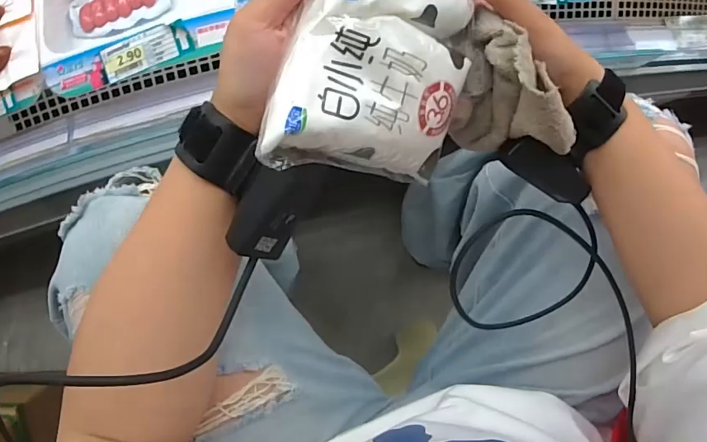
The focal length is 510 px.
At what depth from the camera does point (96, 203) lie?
357 mm

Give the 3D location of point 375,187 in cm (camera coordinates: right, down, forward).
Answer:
(4.4, -6.6, 101.4)

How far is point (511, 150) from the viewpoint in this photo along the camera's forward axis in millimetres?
325

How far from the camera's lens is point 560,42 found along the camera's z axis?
11.46 inches

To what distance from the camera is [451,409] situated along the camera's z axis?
14.47 inches

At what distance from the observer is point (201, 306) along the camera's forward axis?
278 mm

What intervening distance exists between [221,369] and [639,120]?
0.352m

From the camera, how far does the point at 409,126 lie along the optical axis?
0.868 feet

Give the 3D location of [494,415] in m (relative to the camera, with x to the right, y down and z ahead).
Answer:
(0.106, 0.149, 0.357)

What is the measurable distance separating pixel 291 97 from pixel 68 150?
393 mm

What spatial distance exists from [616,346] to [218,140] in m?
0.375

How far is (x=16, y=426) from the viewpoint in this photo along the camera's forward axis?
0.551 metres

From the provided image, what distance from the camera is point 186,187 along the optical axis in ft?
0.902

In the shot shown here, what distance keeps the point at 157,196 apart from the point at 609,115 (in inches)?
11.53

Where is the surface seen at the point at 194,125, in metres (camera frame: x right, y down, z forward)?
(-0.092, -0.054, 0.277)

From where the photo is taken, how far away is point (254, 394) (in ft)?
1.245

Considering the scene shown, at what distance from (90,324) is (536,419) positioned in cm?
32.8
